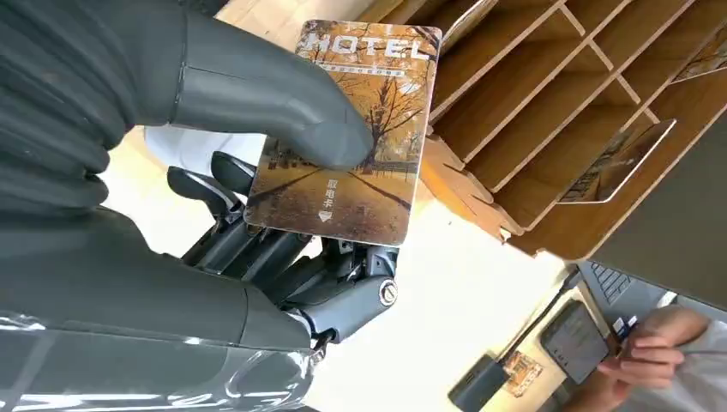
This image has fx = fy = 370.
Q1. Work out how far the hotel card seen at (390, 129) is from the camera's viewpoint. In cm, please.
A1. 12.0 cm

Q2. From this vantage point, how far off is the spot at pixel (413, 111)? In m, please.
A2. 0.120 m

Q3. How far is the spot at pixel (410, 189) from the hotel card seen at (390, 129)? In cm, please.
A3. 2.1 cm

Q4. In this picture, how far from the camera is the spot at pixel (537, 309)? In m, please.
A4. 0.429 m

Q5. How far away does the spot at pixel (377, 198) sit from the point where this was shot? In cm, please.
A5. 11.6 cm

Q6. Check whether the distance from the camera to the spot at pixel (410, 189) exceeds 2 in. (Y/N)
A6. Y

